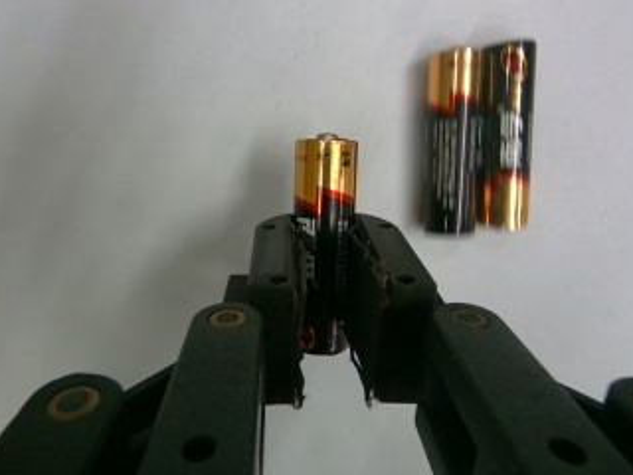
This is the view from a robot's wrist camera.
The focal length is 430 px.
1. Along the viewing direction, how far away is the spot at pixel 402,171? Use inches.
5.1 in
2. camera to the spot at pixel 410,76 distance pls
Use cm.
12.5 cm
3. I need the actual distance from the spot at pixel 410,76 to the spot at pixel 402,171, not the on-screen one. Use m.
0.027 m
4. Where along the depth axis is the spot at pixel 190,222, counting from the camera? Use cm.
12.2 cm
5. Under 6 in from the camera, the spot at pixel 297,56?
Yes
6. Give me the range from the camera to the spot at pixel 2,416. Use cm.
12.4 cm
